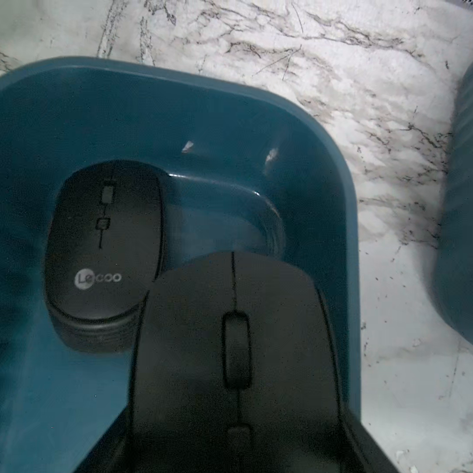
Input: If the wrist turned the camera toward the smooth black oval mouse at (103, 262), would it be turning left or right?
Output: left
Input: To get rid of the smooth black oval mouse at (103, 262) with a single half-width crop, which side should I cut away, right or left?
Output: left
